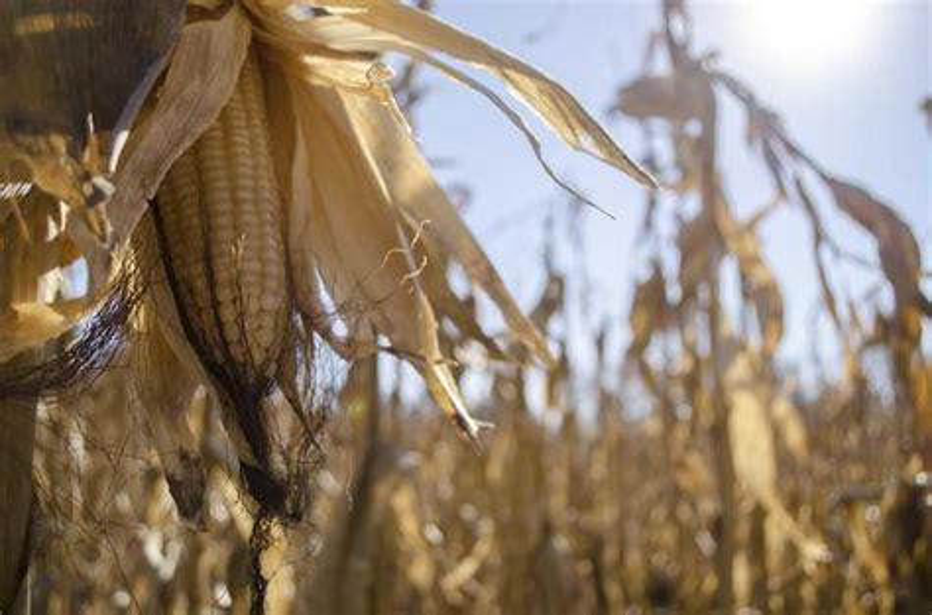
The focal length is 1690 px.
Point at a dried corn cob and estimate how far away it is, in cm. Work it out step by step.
Pixel: (233, 262)
Opposite edges: (248, 57), (260, 502)
Apparent size = sqrt((260 - 248)^2 + (502 - 57)^2) = 445 px
Physical size: about 17.3 cm
Distance from the camera = focal length * physical size / apparent size = 1690 * 17.3 / 445 = 65.7 cm
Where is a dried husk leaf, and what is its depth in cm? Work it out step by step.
Pixel: (368, 262)
Opposite edges: (293, 81), (470, 435)
Apparent size = sqrt((470 - 293)^2 + (435 - 81)^2) = 396 px
Physical size: about 17.4 cm
Distance from the camera = focal length * physical size / apparent size = 1690 * 17.4 / 396 = 74.3 cm
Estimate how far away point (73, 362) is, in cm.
66.1
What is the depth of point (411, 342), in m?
0.75
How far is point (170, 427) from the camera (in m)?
0.70
